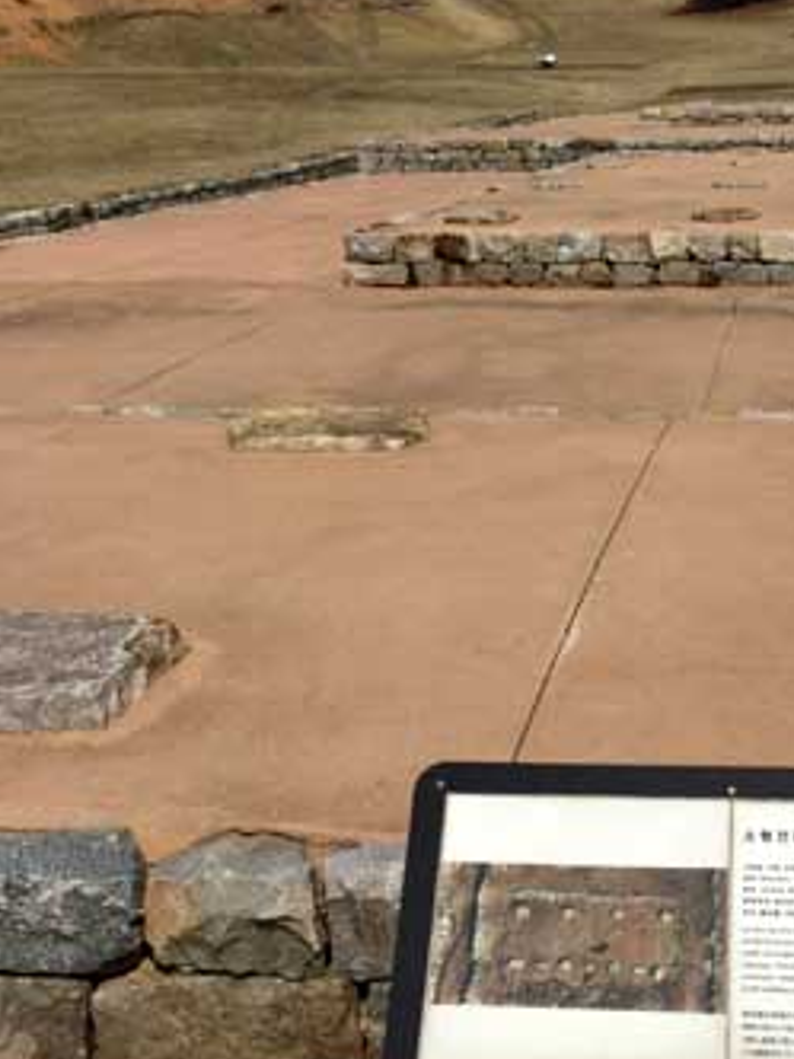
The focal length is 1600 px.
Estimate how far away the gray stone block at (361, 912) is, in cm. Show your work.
Edges: (361, 843), (361, 983)
Actual span ≈ 29.3 cm
Apparent span = 983 - 843 = 140 px
Distance from the camera = focal length * actual span / apparent span = 1600 * 29.3 / 140 = 334.9 cm
